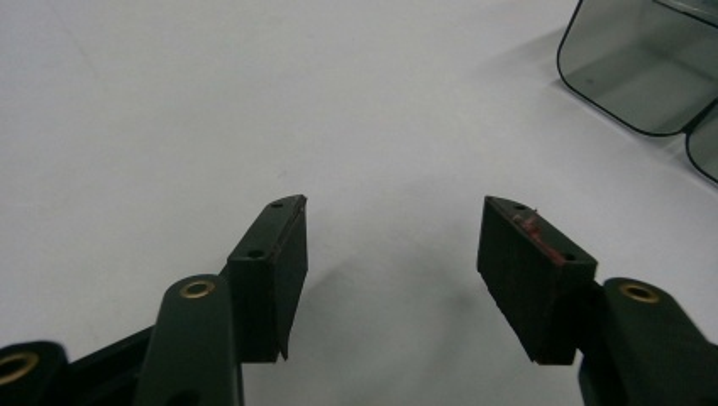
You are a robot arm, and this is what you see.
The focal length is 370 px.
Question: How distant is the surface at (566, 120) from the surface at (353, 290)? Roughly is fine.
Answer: 5in

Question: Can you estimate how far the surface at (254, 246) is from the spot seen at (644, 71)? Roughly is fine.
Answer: 6in

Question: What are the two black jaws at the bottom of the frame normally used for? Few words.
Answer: gripping and picking up objects

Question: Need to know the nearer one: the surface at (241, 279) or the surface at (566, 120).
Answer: the surface at (241, 279)

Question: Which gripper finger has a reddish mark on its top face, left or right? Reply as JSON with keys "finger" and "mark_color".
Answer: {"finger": "right", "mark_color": "reddish"}

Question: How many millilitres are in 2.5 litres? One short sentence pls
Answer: 2.5 litres is 2500 millilitres.

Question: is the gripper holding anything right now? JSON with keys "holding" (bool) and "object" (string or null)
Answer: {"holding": false, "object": null}

